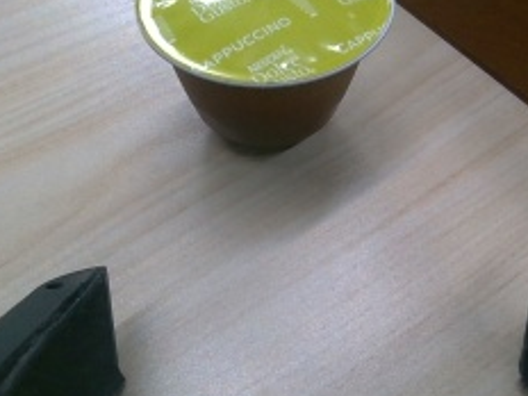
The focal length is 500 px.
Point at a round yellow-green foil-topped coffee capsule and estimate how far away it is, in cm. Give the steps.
Location: (246, 37)
Endpoints: (146, 37), (381, 37)
Span in pixels = 381 - 146 = 235 px
Physical span ≈ 4.6 cm
Distance = focal length × physical span / span in pixels = 500 × 4.6 / 235 = 9.8 cm
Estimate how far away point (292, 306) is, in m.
0.110
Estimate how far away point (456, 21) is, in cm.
14.3
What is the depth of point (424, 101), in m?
0.139
